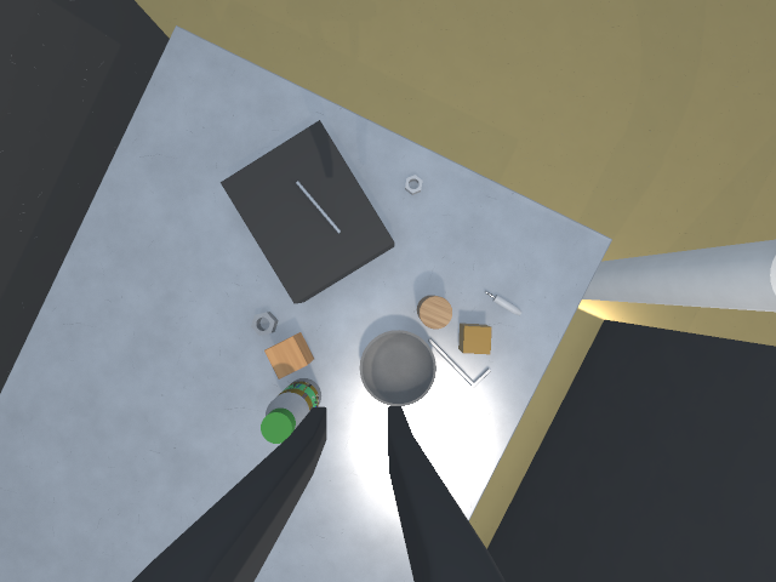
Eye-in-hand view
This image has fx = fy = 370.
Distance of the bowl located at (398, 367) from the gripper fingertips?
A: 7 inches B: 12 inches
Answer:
B
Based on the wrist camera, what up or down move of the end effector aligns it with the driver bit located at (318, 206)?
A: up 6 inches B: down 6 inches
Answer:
A
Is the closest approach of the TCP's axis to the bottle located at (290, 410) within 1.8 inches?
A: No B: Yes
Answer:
A
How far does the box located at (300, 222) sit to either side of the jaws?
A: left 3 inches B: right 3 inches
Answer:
A
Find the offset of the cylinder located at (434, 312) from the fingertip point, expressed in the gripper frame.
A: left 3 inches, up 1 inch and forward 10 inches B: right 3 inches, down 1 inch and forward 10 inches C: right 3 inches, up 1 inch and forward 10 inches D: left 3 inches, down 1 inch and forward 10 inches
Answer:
C
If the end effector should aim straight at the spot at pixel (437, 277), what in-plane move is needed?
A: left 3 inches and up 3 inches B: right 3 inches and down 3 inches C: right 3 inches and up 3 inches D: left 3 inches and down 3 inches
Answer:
C
